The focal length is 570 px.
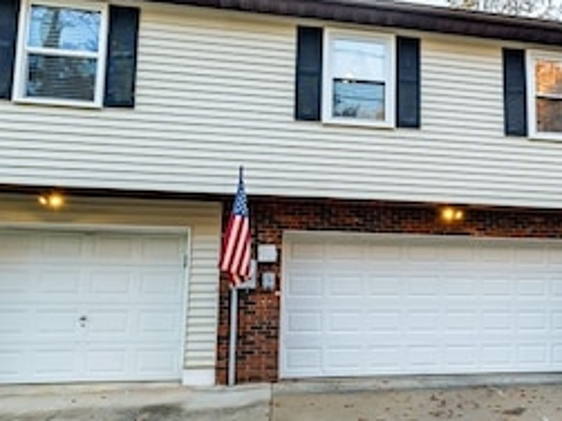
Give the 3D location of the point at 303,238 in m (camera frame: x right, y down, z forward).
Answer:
(0.44, 0.46, 9.22)

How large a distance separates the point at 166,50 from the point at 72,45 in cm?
123

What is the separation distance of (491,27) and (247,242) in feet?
16.6

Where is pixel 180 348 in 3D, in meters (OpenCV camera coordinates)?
(-1.38, 2.10, 9.14)

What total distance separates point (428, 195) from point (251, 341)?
3.42 meters

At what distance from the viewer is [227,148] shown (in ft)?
28.5

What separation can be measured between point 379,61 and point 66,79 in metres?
4.41

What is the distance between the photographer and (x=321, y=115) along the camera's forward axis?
8.76m

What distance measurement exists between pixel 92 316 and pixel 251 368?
2.48m

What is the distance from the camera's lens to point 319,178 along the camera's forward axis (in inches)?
337

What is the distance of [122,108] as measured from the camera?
29.0 feet

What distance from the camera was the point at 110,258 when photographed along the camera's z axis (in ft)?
31.2

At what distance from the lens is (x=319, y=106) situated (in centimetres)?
881

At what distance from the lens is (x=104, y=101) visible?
8.89m

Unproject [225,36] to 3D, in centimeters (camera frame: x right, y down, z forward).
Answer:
(-68, -252, 901)

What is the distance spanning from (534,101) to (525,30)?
3.76ft

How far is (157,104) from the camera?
29.0 feet

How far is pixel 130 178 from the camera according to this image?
8.63 m
